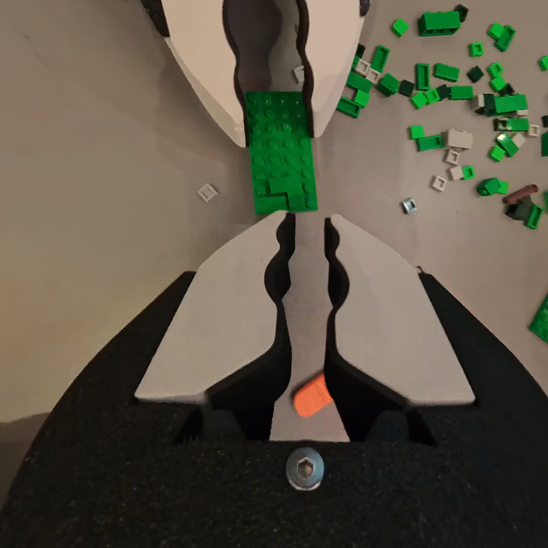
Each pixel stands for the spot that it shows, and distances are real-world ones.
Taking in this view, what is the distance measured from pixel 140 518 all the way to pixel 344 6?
0.16 m

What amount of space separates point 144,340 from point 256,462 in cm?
3.9

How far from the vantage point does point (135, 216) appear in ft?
0.60

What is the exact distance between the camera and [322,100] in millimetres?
140

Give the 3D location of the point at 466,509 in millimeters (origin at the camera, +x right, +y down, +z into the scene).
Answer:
(27, 32, 46)

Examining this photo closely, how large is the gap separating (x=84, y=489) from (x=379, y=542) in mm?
44

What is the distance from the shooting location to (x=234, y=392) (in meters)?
0.07

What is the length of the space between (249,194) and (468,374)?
0.482 feet

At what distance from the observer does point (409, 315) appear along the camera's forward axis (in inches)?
3.11

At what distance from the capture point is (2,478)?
189 mm

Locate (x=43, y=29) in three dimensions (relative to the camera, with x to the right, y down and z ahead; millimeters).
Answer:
(-115, -125, 168)

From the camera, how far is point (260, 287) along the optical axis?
90 millimetres

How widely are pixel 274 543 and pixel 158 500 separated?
0.02 meters

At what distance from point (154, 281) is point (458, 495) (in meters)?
0.17

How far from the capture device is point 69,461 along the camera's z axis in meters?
0.06

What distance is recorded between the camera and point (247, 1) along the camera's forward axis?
174 mm

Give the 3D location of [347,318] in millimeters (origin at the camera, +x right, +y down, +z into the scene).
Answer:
(19, 10, 80)

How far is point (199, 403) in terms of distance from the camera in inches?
2.64
